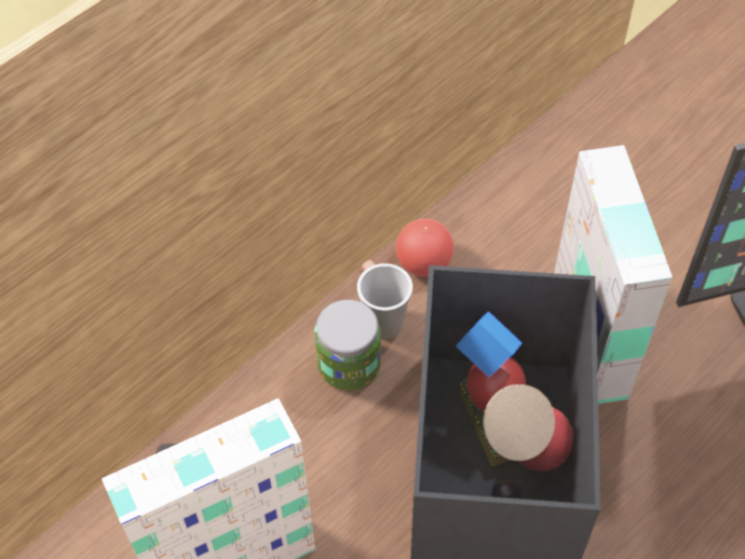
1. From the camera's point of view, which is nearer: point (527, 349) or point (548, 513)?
point (548, 513)
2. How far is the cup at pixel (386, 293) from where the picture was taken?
1.67 m
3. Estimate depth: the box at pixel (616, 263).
1.39 m
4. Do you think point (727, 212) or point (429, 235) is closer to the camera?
point (727, 212)
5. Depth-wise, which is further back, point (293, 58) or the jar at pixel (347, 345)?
point (293, 58)
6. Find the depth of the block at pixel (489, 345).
1.47 m
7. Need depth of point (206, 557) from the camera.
1.36 m
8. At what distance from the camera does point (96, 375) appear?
1.98 m
